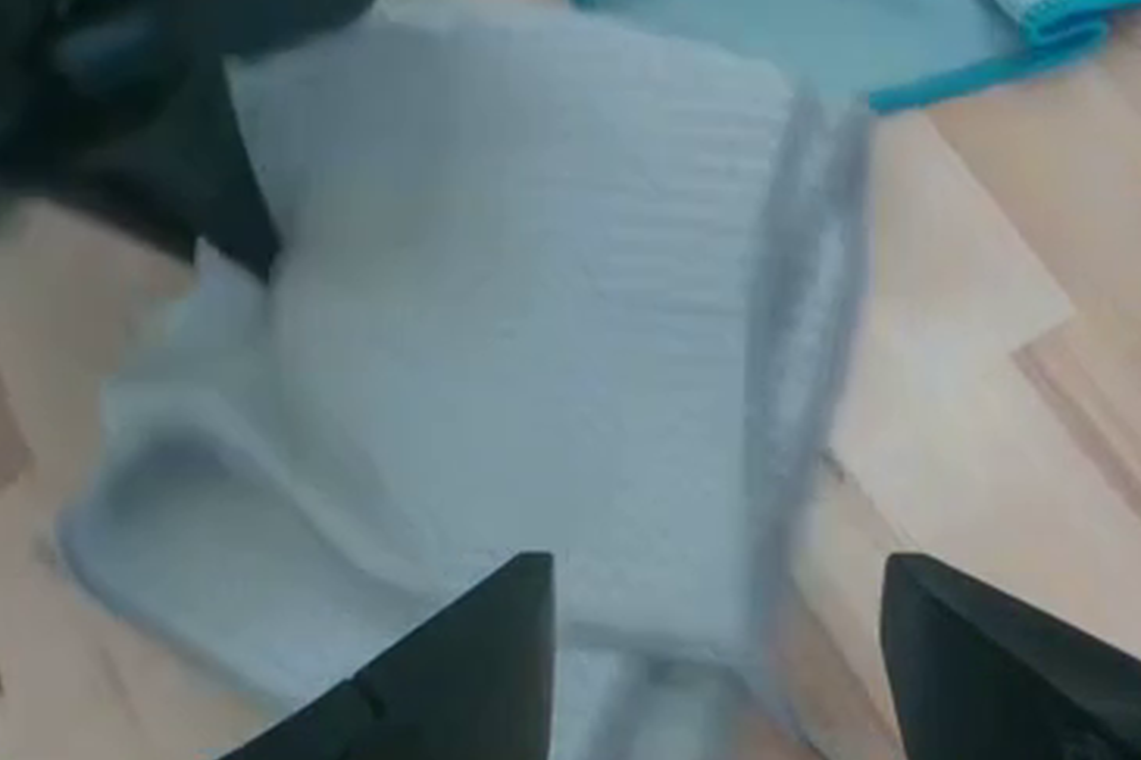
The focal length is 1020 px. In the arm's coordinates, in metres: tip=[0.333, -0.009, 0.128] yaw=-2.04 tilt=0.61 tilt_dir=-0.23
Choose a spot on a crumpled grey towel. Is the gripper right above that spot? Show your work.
Crumpled grey towel: pixel (526, 317)
Spot straight below the gripper: (759, 628)
Gap right in the picture ≈ -0.055 m
Gap up in the picture ≈ 0.075 m
Picture right, in the arm's axes = (cos(yaw), sin(yaw)) = (cos(-2.04), sin(-2.04)) = (-0.452, -0.892)
Picture up, in the arm's axes = (-sin(yaw), cos(yaw)) = (0.892, -0.452)
Move = gap right × picture right + gap up × picture up = -0.055 × (-0.452, -0.892) + 0.075 × (0.892, -0.452) = (0.092, 0.015) m
Target = tip + move = (0.333, -0.009) + (0.092, 0.015) = (0.425, 0.006) m
Distance to move = √(0.092² + 0.015²) = 0.093 m
Lined up (within 0.02 m)? 0.093 ≥ 0.02, so no
